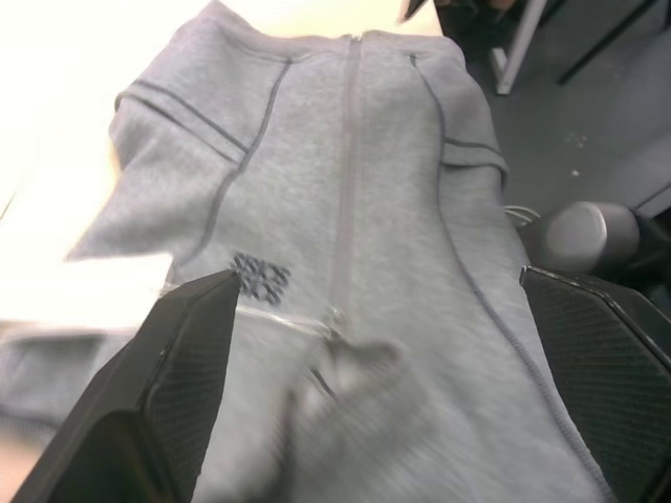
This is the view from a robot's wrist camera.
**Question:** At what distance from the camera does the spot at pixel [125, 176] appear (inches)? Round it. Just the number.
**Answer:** 10

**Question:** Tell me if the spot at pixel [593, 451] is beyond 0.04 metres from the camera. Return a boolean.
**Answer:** true

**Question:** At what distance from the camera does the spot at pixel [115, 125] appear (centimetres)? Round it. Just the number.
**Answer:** 27

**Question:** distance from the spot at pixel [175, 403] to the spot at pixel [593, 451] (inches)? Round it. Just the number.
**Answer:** 3

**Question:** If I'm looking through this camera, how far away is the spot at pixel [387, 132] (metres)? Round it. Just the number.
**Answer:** 0.26

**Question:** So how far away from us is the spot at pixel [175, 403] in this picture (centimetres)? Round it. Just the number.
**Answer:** 6

